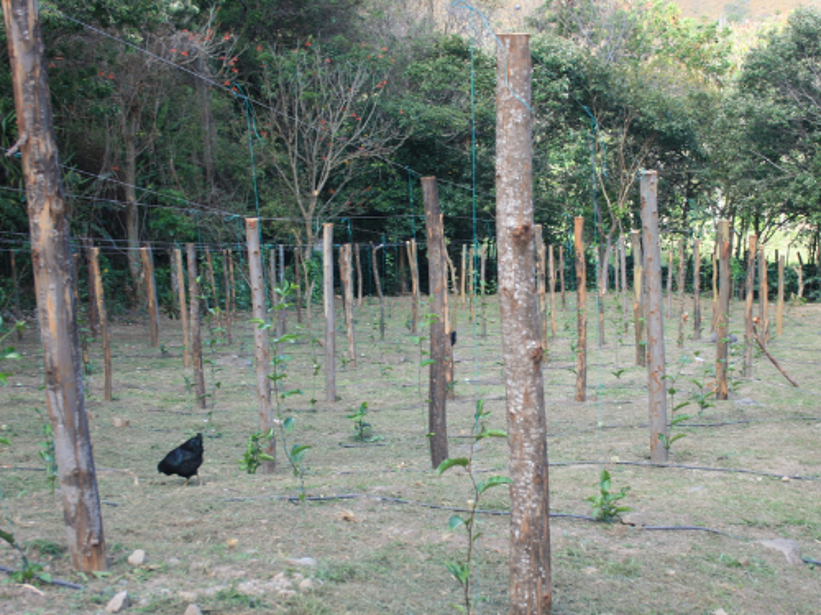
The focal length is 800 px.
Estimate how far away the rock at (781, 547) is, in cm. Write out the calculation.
Edge pixels: (765, 539), (801, 563)
Real size ≈ 25.2 cm
Apparent size = sqrt((801 - 765)^2 + (563 - 539)^2) = 43 px
Depth = focal length * real size / apparent size = 800 * 25.2 / 43 = 468.8 cm
